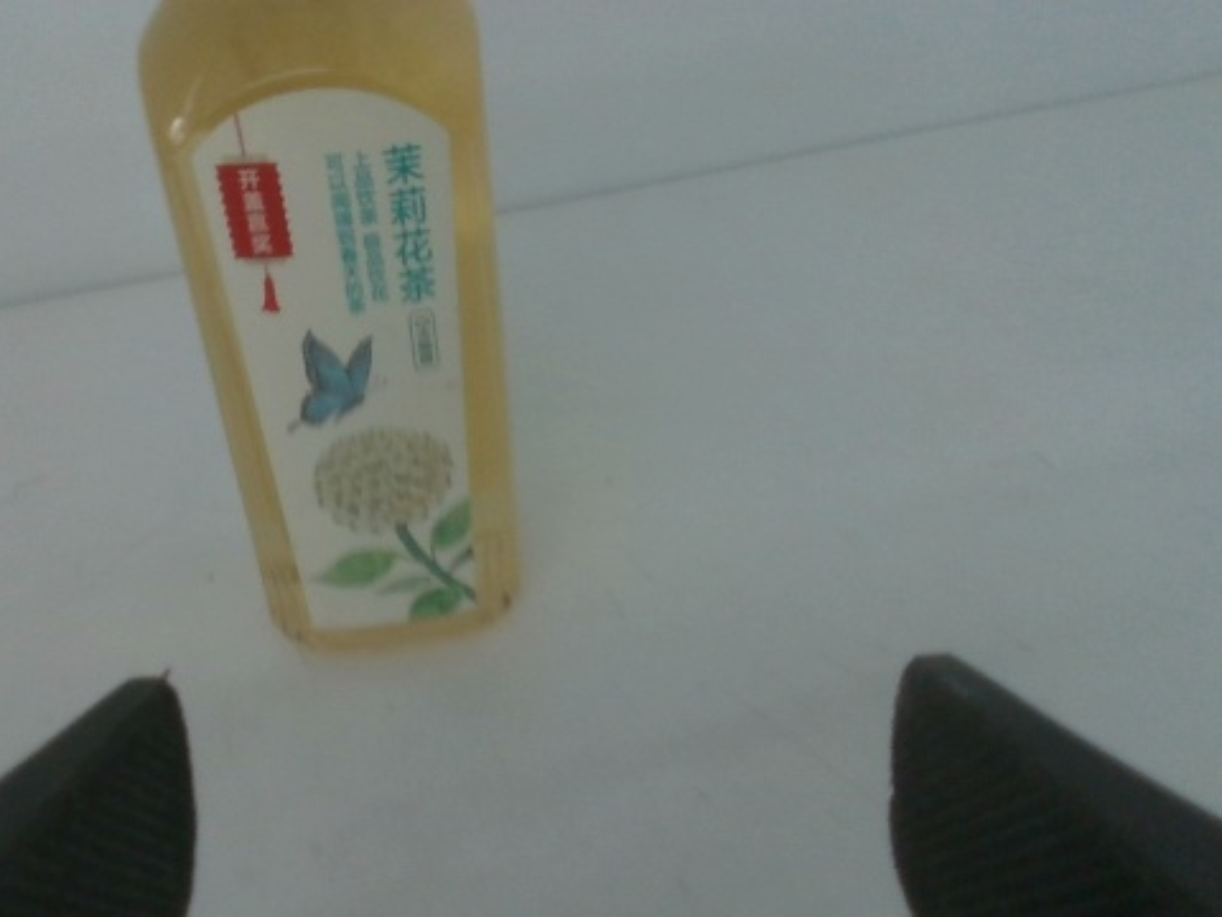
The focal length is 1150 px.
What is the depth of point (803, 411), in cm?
33.0
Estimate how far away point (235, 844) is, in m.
0.22
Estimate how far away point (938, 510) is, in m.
0.29
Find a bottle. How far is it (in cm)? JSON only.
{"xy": [352, 332], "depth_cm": 21.6}
